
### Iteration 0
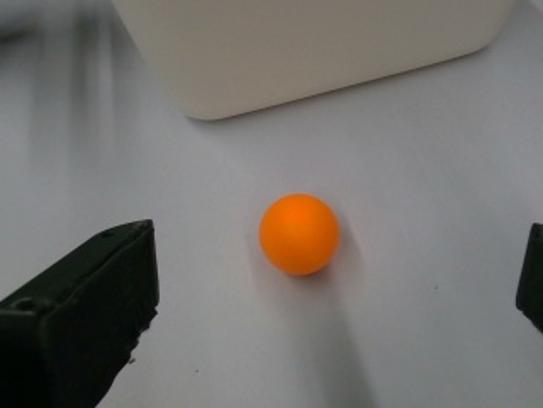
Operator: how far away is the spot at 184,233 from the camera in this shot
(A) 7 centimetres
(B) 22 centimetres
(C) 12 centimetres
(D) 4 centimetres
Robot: (B) 22 centimetres
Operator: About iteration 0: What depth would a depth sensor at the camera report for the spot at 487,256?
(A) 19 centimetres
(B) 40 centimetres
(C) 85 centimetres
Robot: (A) 19 centimetres

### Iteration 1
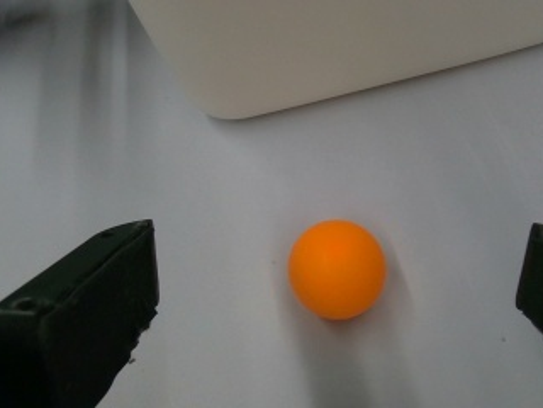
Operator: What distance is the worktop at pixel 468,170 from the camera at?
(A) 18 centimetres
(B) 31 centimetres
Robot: (A) 18 centimetres
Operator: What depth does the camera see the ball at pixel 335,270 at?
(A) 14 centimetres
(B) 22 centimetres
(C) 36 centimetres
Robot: (A) 14 centimetres
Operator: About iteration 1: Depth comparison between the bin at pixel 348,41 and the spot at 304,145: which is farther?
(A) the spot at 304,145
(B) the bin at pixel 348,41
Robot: (A) the spot at 304,145
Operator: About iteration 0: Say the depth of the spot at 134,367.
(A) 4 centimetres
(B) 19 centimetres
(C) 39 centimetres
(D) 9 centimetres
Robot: (B) 19 centimetres
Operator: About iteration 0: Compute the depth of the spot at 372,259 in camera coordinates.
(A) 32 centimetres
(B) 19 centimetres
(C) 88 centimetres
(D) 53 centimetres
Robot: (B) 19 centimetres
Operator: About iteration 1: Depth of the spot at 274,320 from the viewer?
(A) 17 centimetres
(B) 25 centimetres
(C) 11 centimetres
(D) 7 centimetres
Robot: (A) 17 centimetres
